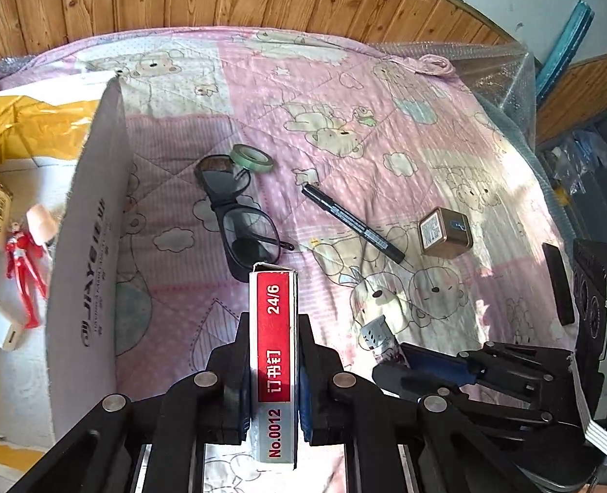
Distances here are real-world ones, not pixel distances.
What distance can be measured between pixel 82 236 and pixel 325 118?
350 millimetres

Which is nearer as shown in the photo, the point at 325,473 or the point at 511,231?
the point at 325,473

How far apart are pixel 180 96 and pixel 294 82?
0.598 feet

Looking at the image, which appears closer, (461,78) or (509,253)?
(509,253)

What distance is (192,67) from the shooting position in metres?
0.37

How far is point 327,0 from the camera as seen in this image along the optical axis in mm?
428

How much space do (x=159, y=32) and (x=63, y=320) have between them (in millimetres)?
502

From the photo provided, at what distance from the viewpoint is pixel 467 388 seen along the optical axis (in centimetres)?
28.5

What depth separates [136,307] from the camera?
22.5cm

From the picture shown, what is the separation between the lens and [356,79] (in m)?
0.49

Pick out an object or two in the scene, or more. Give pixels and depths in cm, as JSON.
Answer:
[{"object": "bed", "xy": [371, 119], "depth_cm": 43.2}]

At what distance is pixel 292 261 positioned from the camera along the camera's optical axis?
0.952 ft

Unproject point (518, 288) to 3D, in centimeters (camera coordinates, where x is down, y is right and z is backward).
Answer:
(6.7, 35.4, -39.2)

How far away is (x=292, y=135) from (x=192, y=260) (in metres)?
0.21

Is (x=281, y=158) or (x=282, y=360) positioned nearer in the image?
(x=282, y=360)

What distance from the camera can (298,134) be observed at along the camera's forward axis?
36.8 centimetres

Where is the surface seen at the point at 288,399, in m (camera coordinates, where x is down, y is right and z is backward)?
(0.048, -0.004, -0.085)

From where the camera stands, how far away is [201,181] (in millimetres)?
296
